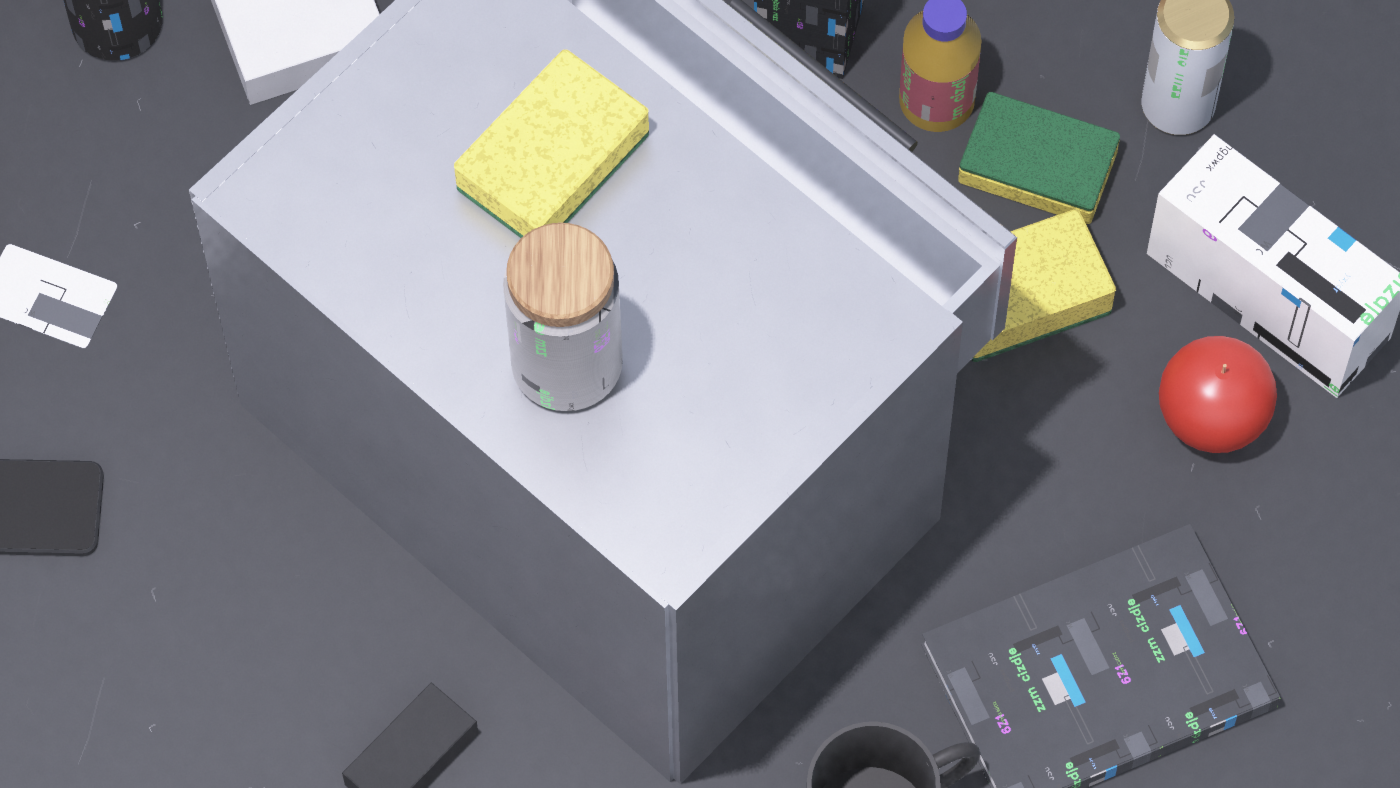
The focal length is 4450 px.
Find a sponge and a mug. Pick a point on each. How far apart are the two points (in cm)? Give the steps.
Sponge: pixel (552, 146), depth ≈ 276.8 cm
Mug: pixel (886, 760), depth ≈ 294.6 cm
Difference in the image plane ≈ 45.2 cm
Depth difference = 294.6 - 276.8 = 17.8 cm
Distance = sqrt(difference in the image plane^2 + depth difference^2) = sqrt(45.2^2 + 17.8^2) = 48.6 cm
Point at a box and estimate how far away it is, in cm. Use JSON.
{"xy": [414, 744], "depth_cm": 294.8}
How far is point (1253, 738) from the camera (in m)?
2.975
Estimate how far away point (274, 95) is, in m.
3.175
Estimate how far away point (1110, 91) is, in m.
3.177
